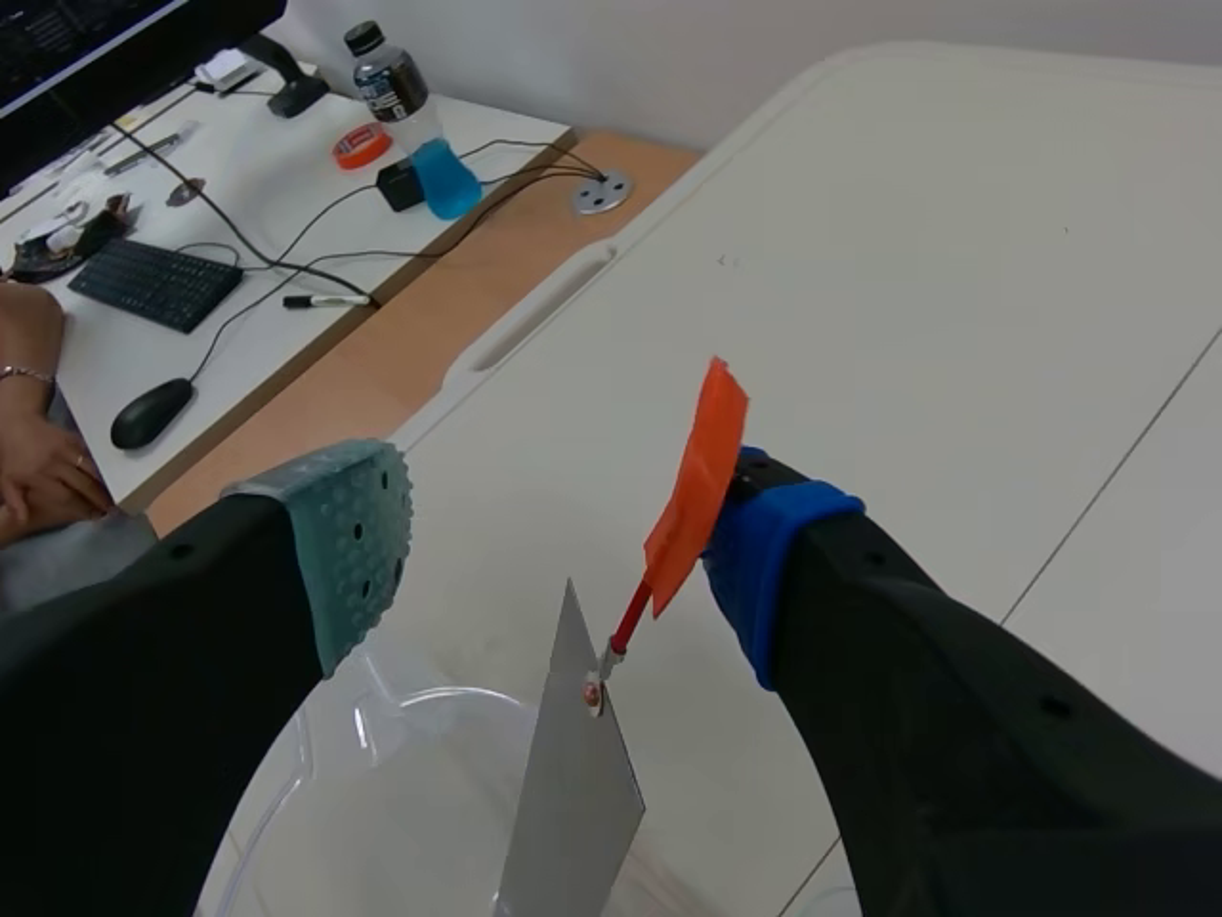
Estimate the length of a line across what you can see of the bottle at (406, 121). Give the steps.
Real size ≈ 6.0 cm
Edges: (388, 133), (434, 105)
Size in pixels = √((434 - 388)² + (133 - 105)²) = 54 px
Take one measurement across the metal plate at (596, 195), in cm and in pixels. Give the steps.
Real size ≈ 7.1 cm
Edges: (573, 206), (630, 180)
Size in pixels = √((630 - 573)² + (206 - 180)²) = 63 px
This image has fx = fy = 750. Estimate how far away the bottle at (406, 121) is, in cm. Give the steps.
Distance from the camera = focal length × real size / size in pixels = 750 × 6.0 / 54 = 83.3 cm
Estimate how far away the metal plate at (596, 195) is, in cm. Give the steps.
Distance from the camera = focal length × real size / size in pixels = 750 × 7.1 / 63 = 84.5 cm
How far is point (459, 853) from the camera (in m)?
0.24
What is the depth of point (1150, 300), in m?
0.29
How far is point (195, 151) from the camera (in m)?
1.33
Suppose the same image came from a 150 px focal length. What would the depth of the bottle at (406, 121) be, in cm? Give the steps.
Distance from the camera = focal length × real size / size in pixels = 150 × 6.0 / 54 = 16.7 cm
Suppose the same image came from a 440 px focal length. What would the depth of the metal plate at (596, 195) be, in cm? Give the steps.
Distance from the camera = focal length × real size / size in pixels = 440 × 7.1 / 63 = 49.6 cm
